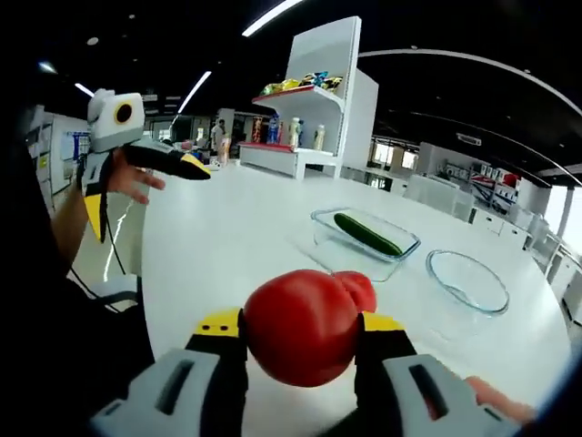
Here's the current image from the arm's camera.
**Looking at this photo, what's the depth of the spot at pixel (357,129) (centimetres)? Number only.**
292.1

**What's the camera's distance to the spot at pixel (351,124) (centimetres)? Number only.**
277.3

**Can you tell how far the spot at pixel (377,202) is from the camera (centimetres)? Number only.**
79.3

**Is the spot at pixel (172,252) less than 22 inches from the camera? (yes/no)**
Yes

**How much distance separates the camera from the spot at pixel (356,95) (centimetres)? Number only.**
259.8

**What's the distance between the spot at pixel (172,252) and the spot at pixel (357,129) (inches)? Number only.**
129.8

